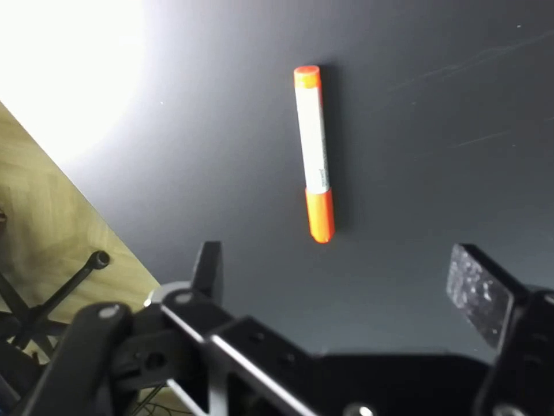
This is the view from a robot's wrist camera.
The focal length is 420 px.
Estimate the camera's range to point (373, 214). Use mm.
364 millimetres
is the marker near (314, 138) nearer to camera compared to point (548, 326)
no
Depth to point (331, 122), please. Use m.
0.314 metres
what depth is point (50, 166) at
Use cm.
119.6 centimetres
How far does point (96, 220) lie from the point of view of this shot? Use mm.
1310 millimetres
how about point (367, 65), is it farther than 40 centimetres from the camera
no
